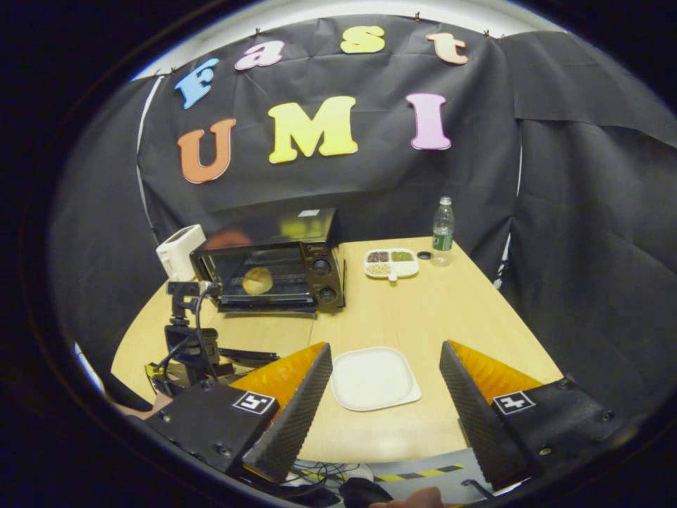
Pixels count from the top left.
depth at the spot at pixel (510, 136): 64 cm.
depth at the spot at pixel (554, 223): 55 cm.
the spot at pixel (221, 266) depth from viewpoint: 53 cm.
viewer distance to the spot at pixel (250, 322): 49 cm.
